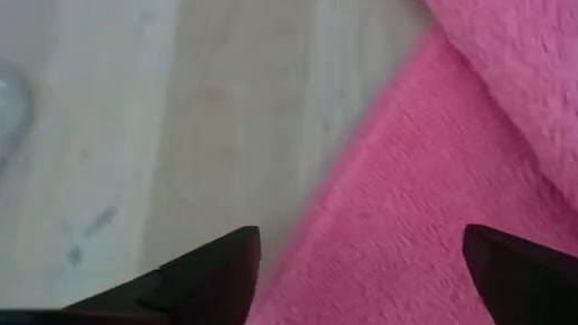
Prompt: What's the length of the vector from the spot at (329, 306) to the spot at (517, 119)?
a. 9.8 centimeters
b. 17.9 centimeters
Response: a

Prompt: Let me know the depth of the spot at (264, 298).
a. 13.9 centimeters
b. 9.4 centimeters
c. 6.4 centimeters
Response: a

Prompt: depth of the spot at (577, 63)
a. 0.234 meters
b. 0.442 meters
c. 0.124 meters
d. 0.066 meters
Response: c

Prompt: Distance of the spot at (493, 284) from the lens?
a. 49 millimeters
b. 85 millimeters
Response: b

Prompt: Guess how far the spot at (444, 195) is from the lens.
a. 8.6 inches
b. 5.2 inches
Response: b

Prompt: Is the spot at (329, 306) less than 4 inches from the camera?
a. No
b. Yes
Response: a

